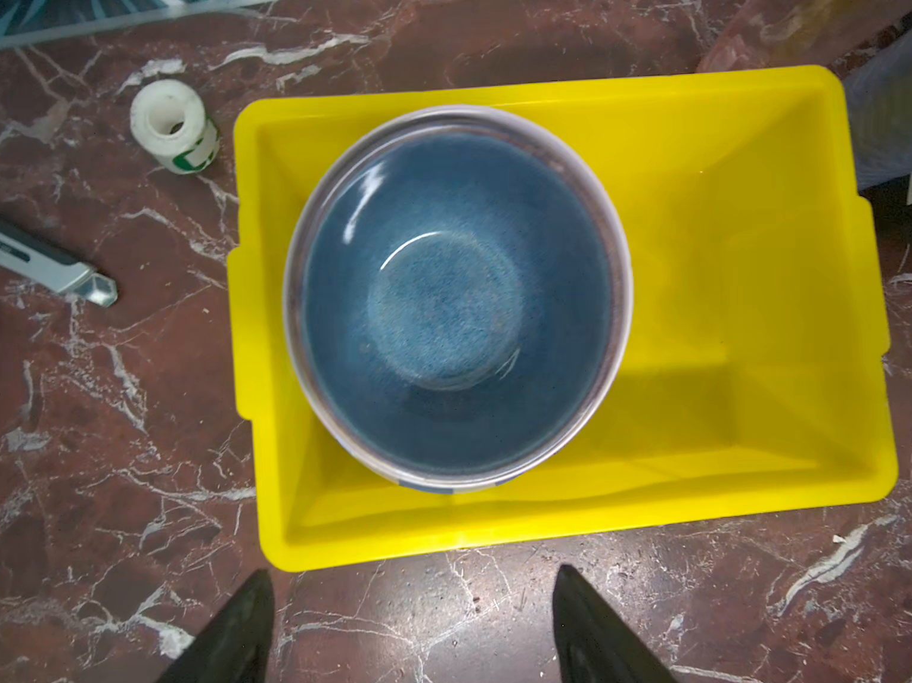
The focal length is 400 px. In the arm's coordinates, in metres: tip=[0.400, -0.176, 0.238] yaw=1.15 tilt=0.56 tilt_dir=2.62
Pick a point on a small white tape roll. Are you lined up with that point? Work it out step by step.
Small white tape roll: at (173, 127)
Where the gripper would land: (390, 454)
Offset right in the picture ≈ -0.164 m
Offset up in the picture ≈ 0.232 m
Picture right, in the arm's axes = (cos(yaw), sin(yaw)) = (cos(1.15), sin(1.15)) = (0.408, 0.913)
Picture up, in the arm's axes = (-sin(yaw), cos(yaw)) = (-0.913, 0.408)
Move = offset right × picture right + offset up × picture up = -0.164 × (0.408, 0.913) + 0.232 × (-0.913, 0.408) = (-0.279, -0.055) m
New position = tip + move = (0.400, -0.176) + (-0.279, -0.055) = (0.121, -0.231) m
Length of the move = √((-0.279)² + (-0.055)²) = 0.284 m
Lined up (within 0.02 m)? 0.284 ≥ 0.02, so no
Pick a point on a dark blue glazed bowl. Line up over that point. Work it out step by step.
Dark blue glazed bowl: at (459, 296)
Where the gripper would land: (390, 454)
Offset right in the picture ≈ 0.037 m
Offset up in the picture ≈ 0.094 m
Picture right, in the arm's axes = (cos(yaw), sin(yaw)) = (cos(1.15), sin(1.15)) = (0.408, 0.913)
Picture up, in the arm's axes = (-sin(yaw), cos(yaw)) = (-0.913, 0.408)
Move = offset right × picture right + offset up × picture up = 0.037 × (0.408, 0.913) + 0.094 × (-0.913, 0.408) = (-0.071, 0.072) m
New position = tip + move = (0.400, -0.176) + (-0.071, 0.072) = (0.329, -0.104) m
Length of the move = √((-0.071)² + 0.072²) = 0.101 m
Already lined up (within 0.02 m)? 0.101 ≥ 0.02, so no
